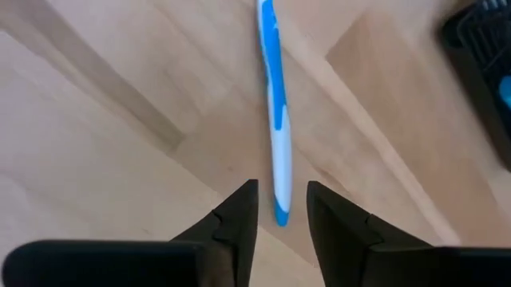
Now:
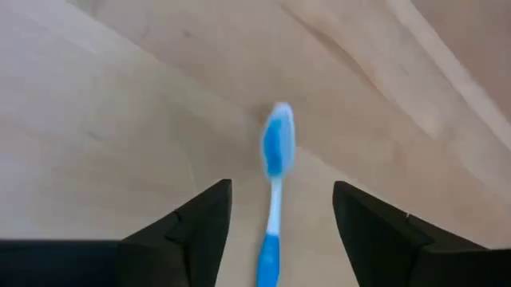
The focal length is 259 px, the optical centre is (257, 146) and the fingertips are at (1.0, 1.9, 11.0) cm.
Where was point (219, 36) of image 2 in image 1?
[252, 171]
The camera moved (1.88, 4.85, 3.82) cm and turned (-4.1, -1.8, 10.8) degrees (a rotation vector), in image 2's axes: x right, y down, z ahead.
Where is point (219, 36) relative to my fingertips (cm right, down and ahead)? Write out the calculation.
Same point in image 1: (252, 171)
Lens distortion: small
Corrected for the turn = (252, 171) rotated by (4.1, 1.8, -10.8) degrees = (263, 152)
Shift in y = 152 - 36 = 116 px
Pixels from centre = 152 - 146 = 6 px
Depth = (focal length × move down - pixels from centre × move ahead) / shift = (259 × 4.85 - 6 × 3.82) / 116 = (1256.15 - 22.92) / 116 = 1233.23 / 116 = 10.6 cm
Right of the camera = (x - centre x) × depth / focal length = (219 - 257) × 10.6 / 259 = -1.6 cm
Down from the camera = (y - centre y) × depth / focal length = (36 - 146) × 10.6 / 259 = -4.5 cm
Offset = (right, down, depth) - fingertips = (-1.6, -4.5, 10.6) - (1.0, 1.9, 11.0) = (-2.6, -6.4, -0.4) cm
Would the fingertips close on that exact spot? no
